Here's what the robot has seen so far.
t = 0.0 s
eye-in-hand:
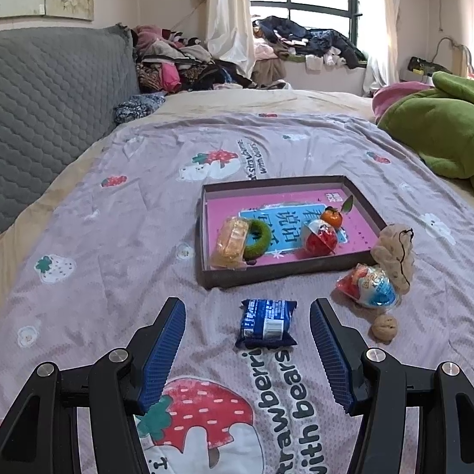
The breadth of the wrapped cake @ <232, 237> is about 1.6 inches.
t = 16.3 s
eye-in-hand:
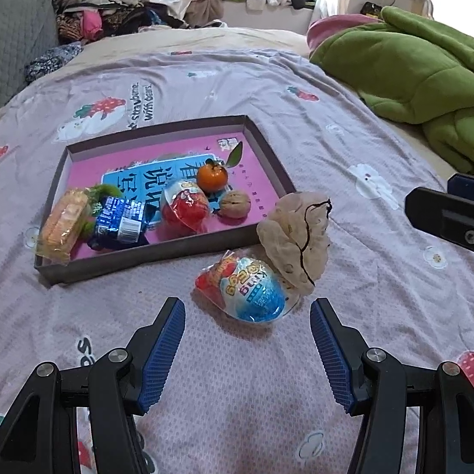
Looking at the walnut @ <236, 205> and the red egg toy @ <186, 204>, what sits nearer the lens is the red egg toy.
